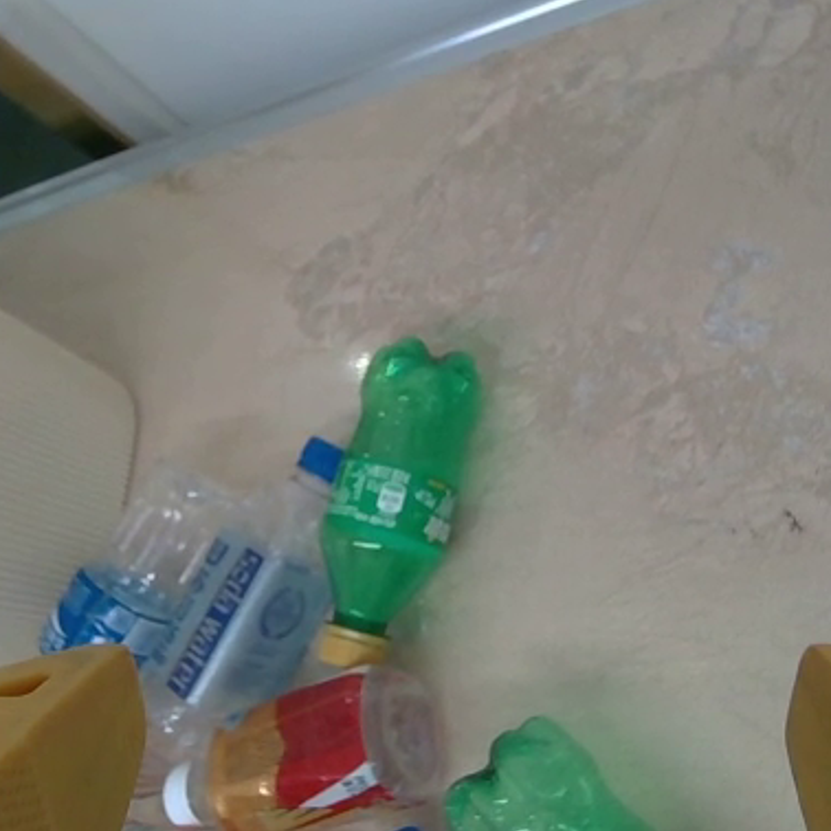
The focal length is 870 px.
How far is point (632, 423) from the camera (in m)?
0.421
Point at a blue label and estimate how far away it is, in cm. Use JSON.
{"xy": [236, 585], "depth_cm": 42.2}
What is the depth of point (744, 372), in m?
0.404
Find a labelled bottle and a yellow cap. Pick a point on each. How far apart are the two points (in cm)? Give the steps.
Labelled bottle: pixel (344, 746), depth ≈ 35.9 cm
Yellow cap: pixel (344, 647), depth ≈ 39.5 cm
Offset across the image ≈ 3.0 cm
Depth offset = 39.5 - 35.9 = 3.6 cm
Straight-line distance = sqrt(offset across the image^2 + depth offset^2) = sqrt(3.0^2 + 3.6^2) = 4.7 cm
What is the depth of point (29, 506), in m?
0.492
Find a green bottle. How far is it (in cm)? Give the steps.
Position in the image: (388, 522)
Edges: (347, 665), (434, 356)
Apparent size = sqrt((434 - 347)^2 + (665 - 356)^2) = 321 px
Real size ≈ 15.1 cm
Depth = focal length * real size / apparent size = 870 * 15.1 / 321 = 40.9 cm
